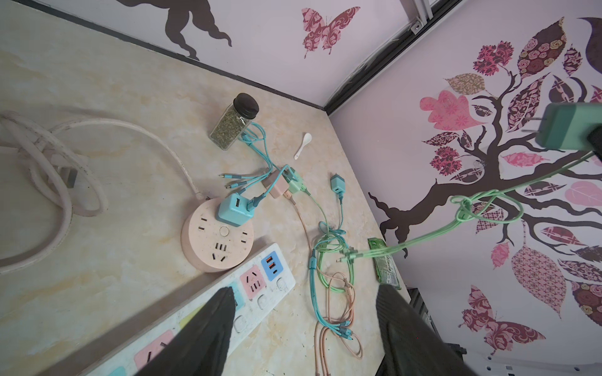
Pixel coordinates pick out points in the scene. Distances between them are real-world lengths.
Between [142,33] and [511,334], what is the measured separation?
1141mm

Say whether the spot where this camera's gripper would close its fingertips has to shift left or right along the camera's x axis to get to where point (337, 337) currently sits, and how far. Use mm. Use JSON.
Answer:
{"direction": "right", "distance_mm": 66}

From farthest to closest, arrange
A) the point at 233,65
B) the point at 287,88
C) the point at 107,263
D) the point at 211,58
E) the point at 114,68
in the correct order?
the point at 287,88 > the point at 233,65 > the point at 211,58 > the point at 114,68 > the point at 107,263

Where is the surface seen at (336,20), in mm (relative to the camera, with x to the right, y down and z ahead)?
(89, -414, 586)

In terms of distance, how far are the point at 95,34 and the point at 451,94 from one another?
2.816 feet

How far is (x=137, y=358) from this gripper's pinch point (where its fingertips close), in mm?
220

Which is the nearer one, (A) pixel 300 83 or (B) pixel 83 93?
(B) pixel 83 93

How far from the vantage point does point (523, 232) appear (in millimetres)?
572

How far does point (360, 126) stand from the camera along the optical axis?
2.785 ft

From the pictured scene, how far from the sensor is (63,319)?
0.199m

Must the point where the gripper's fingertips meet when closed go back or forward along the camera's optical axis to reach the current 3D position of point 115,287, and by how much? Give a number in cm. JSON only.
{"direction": "forward", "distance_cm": 13.7}

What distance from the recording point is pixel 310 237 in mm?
481

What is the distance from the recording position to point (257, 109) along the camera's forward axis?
37.1 cm

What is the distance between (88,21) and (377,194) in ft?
2.805

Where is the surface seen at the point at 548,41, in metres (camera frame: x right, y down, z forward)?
(0.616, -0.324, 0.528)

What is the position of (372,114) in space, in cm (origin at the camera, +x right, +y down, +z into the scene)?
(26.5, -23.2, 81.5)

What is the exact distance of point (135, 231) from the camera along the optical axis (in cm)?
26.4

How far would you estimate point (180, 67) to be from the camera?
42.8 centimetres

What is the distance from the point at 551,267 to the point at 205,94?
3.066 ft

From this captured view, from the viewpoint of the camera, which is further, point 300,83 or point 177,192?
point 300,83

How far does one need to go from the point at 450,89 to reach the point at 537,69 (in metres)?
0.187

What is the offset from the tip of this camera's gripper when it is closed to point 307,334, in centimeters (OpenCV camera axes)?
(0.5, 20.6, 27.6)

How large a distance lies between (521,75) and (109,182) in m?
0.917

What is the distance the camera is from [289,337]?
1.134ft

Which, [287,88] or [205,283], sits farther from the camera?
[287,88]

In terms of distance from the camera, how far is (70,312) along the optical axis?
20.3cm

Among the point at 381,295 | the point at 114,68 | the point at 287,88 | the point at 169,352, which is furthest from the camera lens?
the point at 287,88
